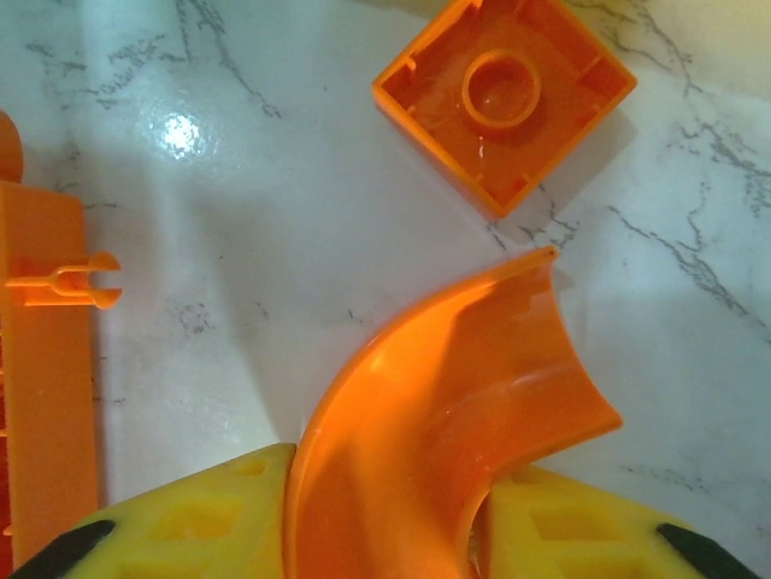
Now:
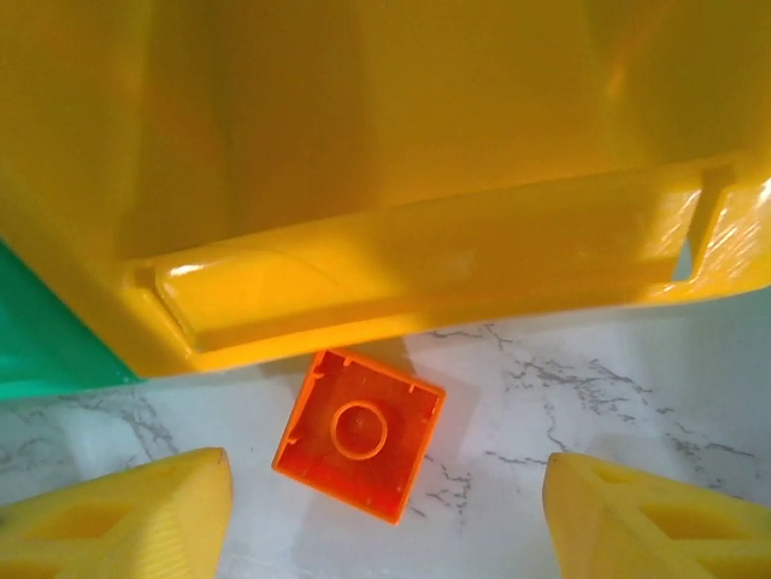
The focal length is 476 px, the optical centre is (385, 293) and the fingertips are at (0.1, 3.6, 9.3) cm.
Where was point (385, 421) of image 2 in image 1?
[539, 91]
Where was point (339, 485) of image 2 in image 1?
[446, 145]
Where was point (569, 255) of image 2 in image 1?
out of view
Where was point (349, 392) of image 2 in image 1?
[510, 38]
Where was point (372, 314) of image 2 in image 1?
out of view
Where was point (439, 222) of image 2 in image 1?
out of view
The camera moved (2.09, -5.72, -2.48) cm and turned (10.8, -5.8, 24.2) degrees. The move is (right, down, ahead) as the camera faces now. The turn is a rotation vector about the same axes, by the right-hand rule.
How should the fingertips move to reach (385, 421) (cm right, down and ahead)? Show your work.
In image 1: (539, 91)
Lens distortion: small
Without the rotation = (539, 91) rotated by (-10.8, 5.8, -24.2) degrees = (504, 132)
Shift in y = 132 − 421 = -289 px
Pixels from centre = 132 − 293 = -161 px
Depth = (focal length × move down − pixels from centre × move ahead) ÷ shift = (476 × (-5.72) − (-161) × (-2.48)) ÷ (-289) = (-2722.72 − 399.28) ÷ (-289) = -3122 ÷ (-289) = 10.8 cm
Right of the camera = (x − centre x) × depth ÷ focal length = (385 − 385) × 10.8 ÷ 476 = 0.0 cm
Down from the camera = (y − centre y) × depth ÷ focal length = (421 − 293) × 10.8 ÷ 476 = 2.9 cm
From the fingertips = (right, down, depth) − fingertips = (0.0, 2.9, 10.8) − (0.1, 3.6, 9.3) = (-0.1, -0.7, 1.5) cm
Between the fingers? no
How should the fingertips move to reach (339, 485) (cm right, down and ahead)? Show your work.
In image 1: (446, 145)
Lens distortion: small
Without the rotation = (446, 145) rotated by (-10.8, 5.8, -24.2) degrees = (445, 214)
Shift in y = 214 − 485 = -271 px
Pixels from centre = 214 − 293 = -79 px
Depth = (focal length × move down − pixels from centre × move ahead) ÷ shift = (476 × (-5.72) − (-79) × (-2.48)) ÷ (-271) = (-2722.72 − 195.92) ÷ (-271) = -2918.64 ÷ (-271) = 10.8 cm
Right of the camera = (x − centre x) × depth ÷ focal length = (339 − 385) × 10.8 ÷ 476 = -1.0 cm
Down from the camera = (y − centre y) × depth ÷ focal length = (485 − 293) × 10.8 ÷ 476 = 4.4 cm
From the fingertips = (right, down, depth) − fingertips = (-1.0, 4.4, 10.8) − (0.1, 3.6, 9.3) = (-1.1, 0.8, 1.5) cm
Between the fingers? maybe
